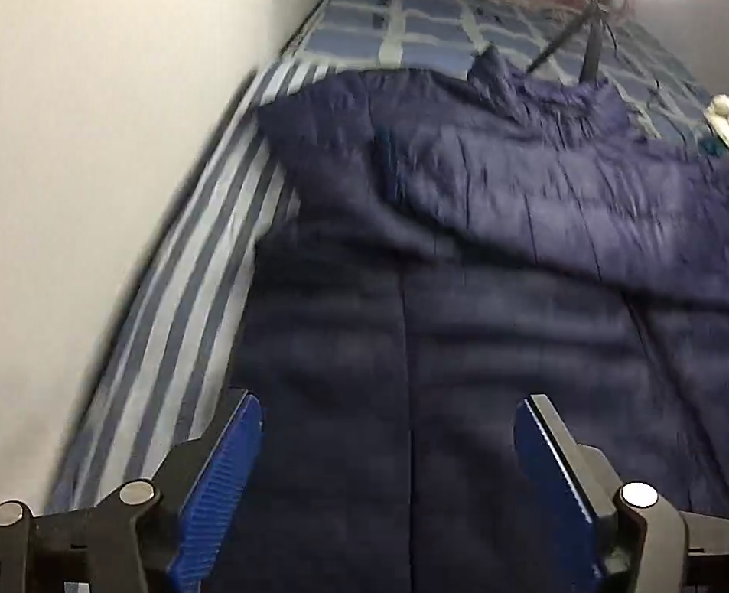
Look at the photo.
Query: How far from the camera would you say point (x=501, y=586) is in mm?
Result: 203
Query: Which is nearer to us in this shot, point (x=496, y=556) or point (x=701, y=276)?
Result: point (x=496, y=556)
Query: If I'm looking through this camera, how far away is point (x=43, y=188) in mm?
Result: 210
